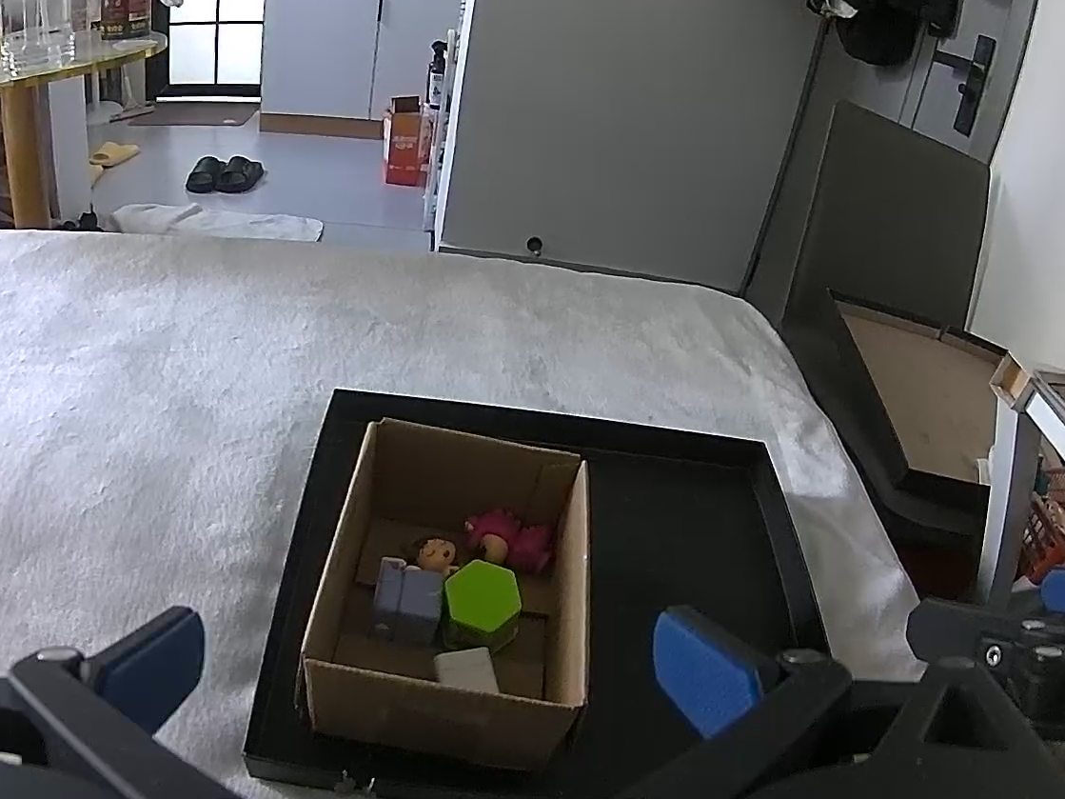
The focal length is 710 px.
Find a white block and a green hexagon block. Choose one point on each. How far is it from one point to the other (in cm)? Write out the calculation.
White block: pixel (464, 666), depth ≈ 41.5 cm
Green hexagon block: pixel (480, 592), depth ≈ 42.9 cm
Offset across the image ≈ 4.4 cm
Depth offset = 42.9 − 41.5 = 1.4 cm
Distance = √(offset across the image² + depth offset²) = √(4.4² + 1.4²) = 4.6 cm
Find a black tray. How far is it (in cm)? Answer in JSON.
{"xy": [691, 524], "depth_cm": 57.5}
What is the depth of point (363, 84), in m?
2.619
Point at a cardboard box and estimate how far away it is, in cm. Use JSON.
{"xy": [417, 481], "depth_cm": 50.1}
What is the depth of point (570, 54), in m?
1.509
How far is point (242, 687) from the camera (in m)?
0.419
